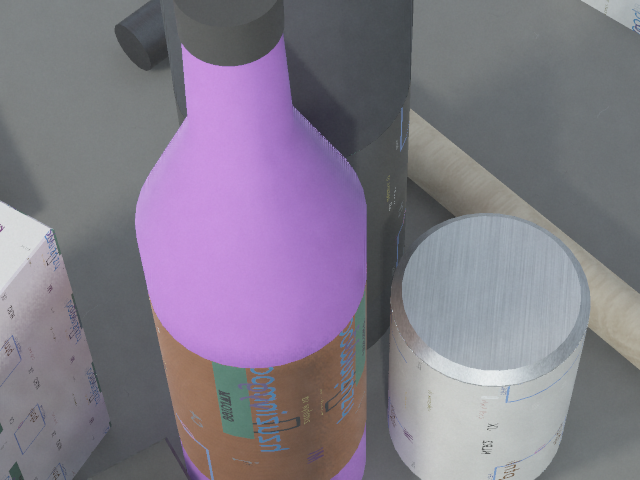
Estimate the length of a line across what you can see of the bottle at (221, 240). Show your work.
Actual size ≈ 7.4 cm
Endpoints: (137, 240), (366, 240)
Apparent size = 366 - 137 = 229 px
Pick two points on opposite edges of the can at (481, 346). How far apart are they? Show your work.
Actual size ≈ 7.2 cm
Endpoints: (389, 344), (581, 349)
Apparent size = sqrt((581 - 389)^2 + (349 - 344)^2) = 192 px
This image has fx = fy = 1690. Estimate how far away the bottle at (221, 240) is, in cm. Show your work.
Depth = focal length * actual size / apparent size = 1690 * 7.4 / 229 = 54.6 cm
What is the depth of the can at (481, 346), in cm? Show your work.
Depth = focal length * actual size / apparent size = 1690 * 7.2 / 192 = 63.4 cm
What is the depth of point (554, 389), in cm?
62.8
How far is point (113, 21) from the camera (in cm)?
83.5
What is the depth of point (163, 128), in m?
0.800
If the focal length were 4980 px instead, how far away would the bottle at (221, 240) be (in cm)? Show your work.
Depth = focal length * actual size / apparent size = 4980 * 7.4 / 229 = 160.9 cm
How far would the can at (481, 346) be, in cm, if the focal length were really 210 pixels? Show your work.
Depth = focal length * actual size / apparent size = 210 * 7.2 / 192 = 7.9 cm
